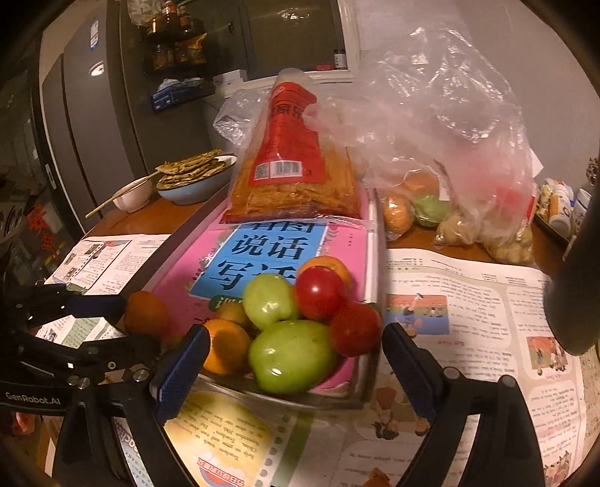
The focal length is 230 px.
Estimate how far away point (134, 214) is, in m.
0.433
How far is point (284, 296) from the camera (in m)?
0.145
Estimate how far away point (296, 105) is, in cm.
26.0
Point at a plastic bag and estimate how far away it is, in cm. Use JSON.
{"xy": [292, 173], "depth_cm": 25.4}
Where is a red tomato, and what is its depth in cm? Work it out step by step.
Position in the image: (319, 290)
Edge pixels: (296, 302), (343, 281)
Size in the image = sqrt((343 - 296)^2 + (302 - 281)^2) = 51 px
Physical size ≈ 3.0 cm
Depth = focal length * physical size / size in the image = 230 * 3.0 / 51 = 13.5 cm
